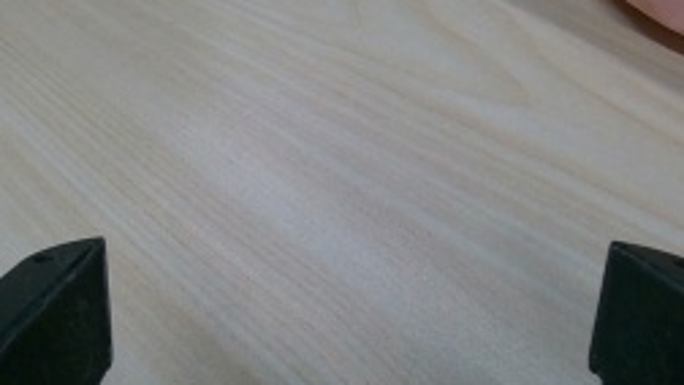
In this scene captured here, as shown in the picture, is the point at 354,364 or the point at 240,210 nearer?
the point at 354,364

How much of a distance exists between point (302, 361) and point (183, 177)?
0.199 feet

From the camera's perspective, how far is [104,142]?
164 mm

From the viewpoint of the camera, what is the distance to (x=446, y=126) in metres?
0.165

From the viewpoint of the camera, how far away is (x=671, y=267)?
82mm

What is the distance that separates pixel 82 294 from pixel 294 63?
0.118 m

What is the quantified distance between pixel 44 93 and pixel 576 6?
165 mm

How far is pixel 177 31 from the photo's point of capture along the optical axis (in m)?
0.188

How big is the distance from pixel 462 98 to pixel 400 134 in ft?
0.070

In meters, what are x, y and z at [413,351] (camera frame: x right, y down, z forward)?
(0.016, 0.035, 0.130)

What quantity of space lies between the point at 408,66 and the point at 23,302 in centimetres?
13.5

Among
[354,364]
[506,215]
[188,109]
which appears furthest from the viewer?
[188,109]

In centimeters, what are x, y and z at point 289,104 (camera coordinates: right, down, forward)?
(-1.5, -2.5, 17.0)

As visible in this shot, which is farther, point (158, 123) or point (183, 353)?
point (158, 123)

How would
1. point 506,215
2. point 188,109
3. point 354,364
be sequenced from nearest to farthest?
point 354,364 → point 506,215 → point 188,109

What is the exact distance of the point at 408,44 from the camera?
182 mm

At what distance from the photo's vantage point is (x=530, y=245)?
144 millimetres

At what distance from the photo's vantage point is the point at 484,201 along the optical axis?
151mm

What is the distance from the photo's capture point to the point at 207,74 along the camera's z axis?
17.8cm

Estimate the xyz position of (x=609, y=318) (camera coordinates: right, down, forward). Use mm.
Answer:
(40, 19, 91)

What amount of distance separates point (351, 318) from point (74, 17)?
14.0 centimetres

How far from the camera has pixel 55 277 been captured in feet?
0.228

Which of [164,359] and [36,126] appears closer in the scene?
[164,359]
